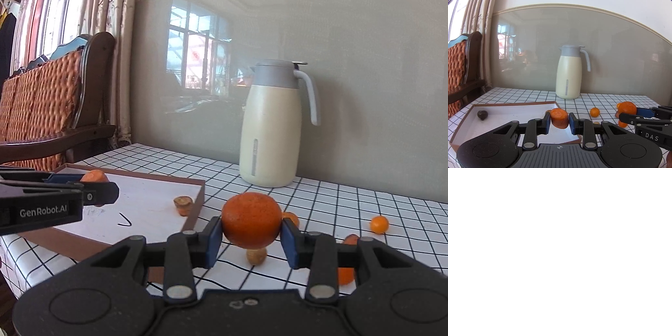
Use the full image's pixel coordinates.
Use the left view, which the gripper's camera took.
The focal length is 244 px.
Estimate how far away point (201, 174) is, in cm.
57.2
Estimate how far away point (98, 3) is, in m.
0.653
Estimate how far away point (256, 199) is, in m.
0.143
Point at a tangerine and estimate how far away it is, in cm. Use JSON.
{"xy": [251, 219], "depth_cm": 13.3}
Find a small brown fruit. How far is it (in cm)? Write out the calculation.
Pixel: (256, 256)
Edge pixels: (246, 258), (267, 256)
Apparent span = sqrt((267 - 246)**2 + (258 - 256)**2) = 21 px
Real span ~ 2.6 cm
Depth = focal length * real span / apparent span = 244 * 2.6 / 21 = 30.2 cm
